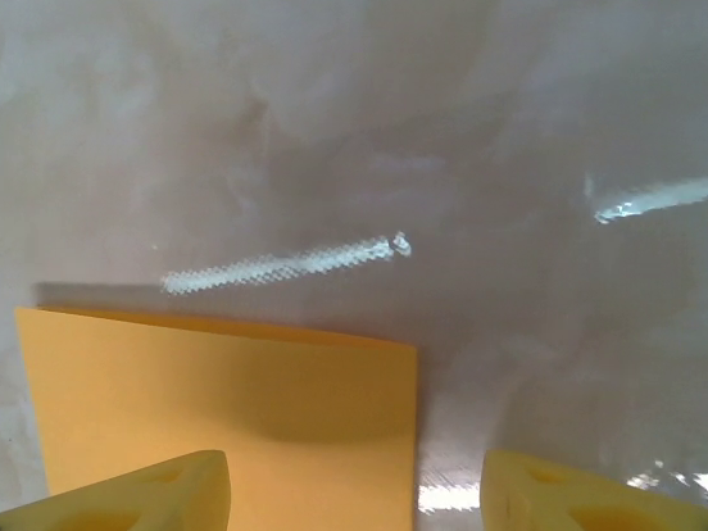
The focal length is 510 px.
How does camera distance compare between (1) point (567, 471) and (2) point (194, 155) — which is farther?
(2) point (194, 155)

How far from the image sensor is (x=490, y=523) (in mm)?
86

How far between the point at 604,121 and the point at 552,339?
0.037m

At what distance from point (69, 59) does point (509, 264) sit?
95 millimetres

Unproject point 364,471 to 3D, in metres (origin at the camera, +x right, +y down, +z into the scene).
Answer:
(0.002, 0.042, 0.101)

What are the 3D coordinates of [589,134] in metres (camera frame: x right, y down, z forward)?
(0.038, -0.021, 0.081)

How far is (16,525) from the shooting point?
0.208 ft

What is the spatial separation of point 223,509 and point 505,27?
0.316ft

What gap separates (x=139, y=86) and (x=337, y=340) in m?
0.063

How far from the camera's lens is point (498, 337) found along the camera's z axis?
9.0 centimetres

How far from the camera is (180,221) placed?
102 mm

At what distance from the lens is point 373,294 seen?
9.4 centimetres

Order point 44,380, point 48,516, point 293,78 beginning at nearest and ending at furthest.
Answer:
1. point 48,516
2. point 293,78
3. point 44,380

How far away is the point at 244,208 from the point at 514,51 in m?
0.055

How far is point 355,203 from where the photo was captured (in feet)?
0.303

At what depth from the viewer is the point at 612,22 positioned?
7.8 centimetres

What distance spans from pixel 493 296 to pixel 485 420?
0.024 metres

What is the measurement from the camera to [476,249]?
0.089 metres

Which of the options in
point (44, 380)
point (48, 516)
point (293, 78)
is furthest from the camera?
point (44, 380)

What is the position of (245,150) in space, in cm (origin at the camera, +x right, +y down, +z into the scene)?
(-2.0, -2.2, 9.6)

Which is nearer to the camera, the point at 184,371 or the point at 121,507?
the point at 121,507

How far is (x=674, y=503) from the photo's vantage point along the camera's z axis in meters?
0.068

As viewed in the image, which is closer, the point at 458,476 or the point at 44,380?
the point at 458,476
